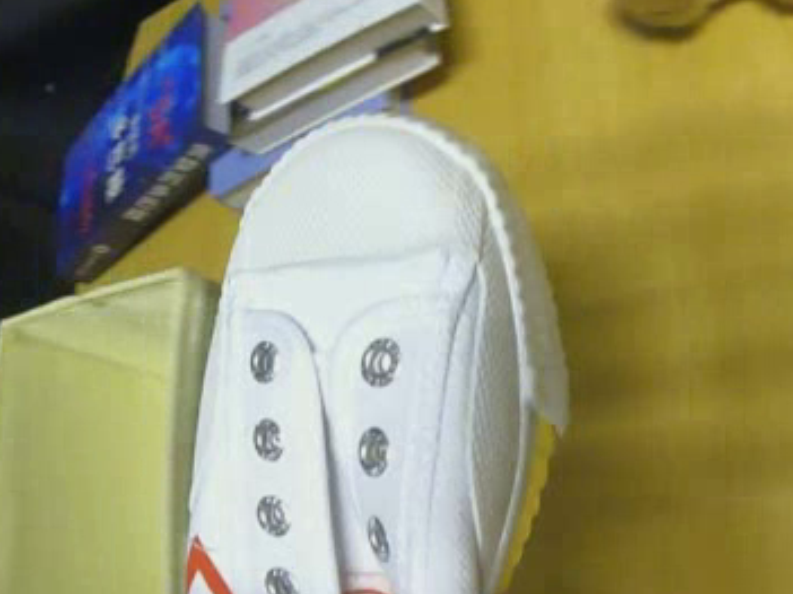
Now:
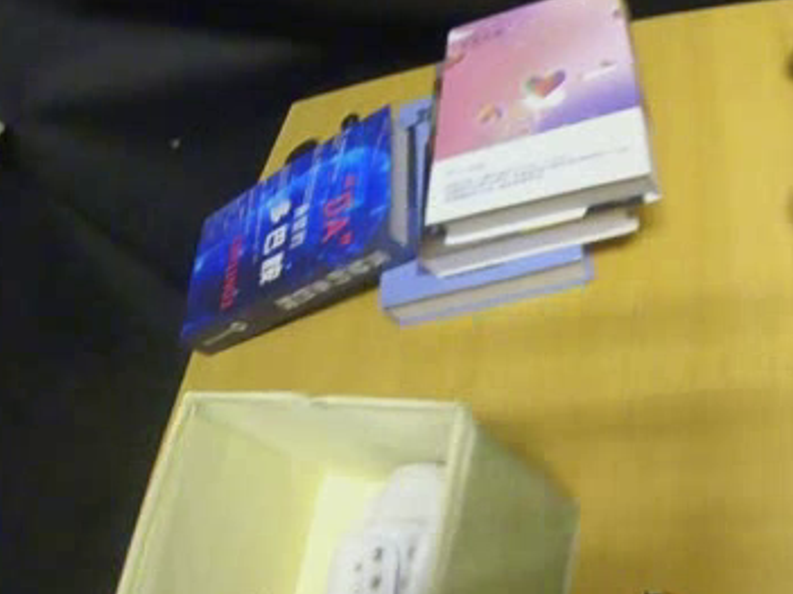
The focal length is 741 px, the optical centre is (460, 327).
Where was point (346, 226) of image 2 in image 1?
[167, 126]
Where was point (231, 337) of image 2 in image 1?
[100, 261]
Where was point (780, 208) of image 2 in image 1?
[598, 15]
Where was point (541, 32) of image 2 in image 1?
out of view
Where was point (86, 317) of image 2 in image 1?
out of view
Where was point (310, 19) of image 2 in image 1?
out of view
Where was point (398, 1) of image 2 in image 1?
out of view
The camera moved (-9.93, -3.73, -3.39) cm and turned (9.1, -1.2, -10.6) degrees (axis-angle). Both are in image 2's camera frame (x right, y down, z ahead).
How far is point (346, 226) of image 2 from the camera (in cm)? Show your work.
In image 1: (167, 126)
Lens distortion: too large to triangulate
Depth by eye ≈ 60.8 cm
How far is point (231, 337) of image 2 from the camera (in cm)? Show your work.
In image 1: (100, 261)
Lens distortion: too large to triangulate
Depth by eye ≈ 69.8 cm
